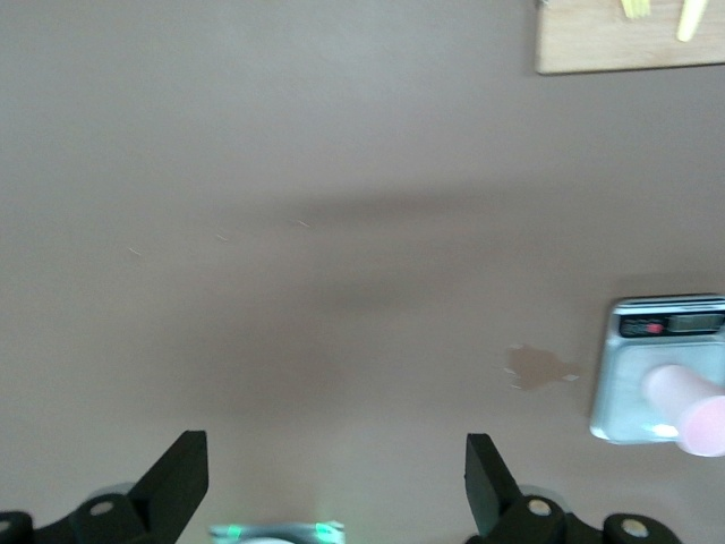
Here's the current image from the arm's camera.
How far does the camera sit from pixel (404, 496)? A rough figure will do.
The camera is 65 centimetres from pixel (404, 496).
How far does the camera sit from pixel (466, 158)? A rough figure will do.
The camera is 47 centimetres from pixel (466, 158).
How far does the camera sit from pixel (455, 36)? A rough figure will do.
The camera is 43 centimetres from pixel (455, 36).
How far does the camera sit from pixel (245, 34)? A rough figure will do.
The camera is 43 centimetres from pixel (245, 34).
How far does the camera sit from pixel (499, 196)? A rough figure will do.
The camera is 49 centimetres from pixel (499, 196).
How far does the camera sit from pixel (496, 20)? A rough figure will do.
The camera is 43 centimetres from pixel (496, 20).
